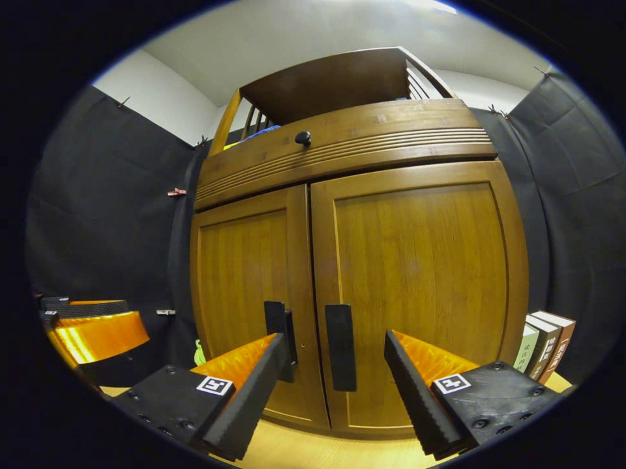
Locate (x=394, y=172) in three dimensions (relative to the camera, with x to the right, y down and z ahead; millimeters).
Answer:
(103, -92, 243)

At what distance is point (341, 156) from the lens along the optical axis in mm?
281

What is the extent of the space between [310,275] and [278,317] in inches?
2.97

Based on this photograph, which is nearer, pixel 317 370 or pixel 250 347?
pixel 250 347

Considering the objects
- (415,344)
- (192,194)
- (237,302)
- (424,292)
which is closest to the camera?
(415,344)

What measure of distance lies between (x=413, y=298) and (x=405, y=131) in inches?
10.26

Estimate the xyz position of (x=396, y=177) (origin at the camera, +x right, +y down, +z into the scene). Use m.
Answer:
(0.104, -0.083, 0.242)

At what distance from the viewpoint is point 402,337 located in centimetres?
11.9

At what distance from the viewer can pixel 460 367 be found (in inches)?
2.56

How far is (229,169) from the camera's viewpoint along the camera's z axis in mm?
377

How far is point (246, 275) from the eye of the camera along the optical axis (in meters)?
0.314

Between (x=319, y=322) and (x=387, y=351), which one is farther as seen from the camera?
(x=319, y=322)

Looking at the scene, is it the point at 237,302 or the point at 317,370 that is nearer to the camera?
the point at 317,370

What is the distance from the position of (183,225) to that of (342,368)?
1031 millimetres

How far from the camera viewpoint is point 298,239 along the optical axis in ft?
0.937

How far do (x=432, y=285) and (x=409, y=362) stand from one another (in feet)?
0.480

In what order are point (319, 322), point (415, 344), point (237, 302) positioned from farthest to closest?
point (237, 302), point (319, 322), point (415, 344)

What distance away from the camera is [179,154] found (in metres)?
0.965

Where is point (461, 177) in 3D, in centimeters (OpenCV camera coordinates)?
(18.2, -8.3, 20.3)

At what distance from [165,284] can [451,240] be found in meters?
1.110

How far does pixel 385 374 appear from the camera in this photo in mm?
203

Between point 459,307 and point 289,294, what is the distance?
0.727 ft

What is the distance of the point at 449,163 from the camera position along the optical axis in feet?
0.699
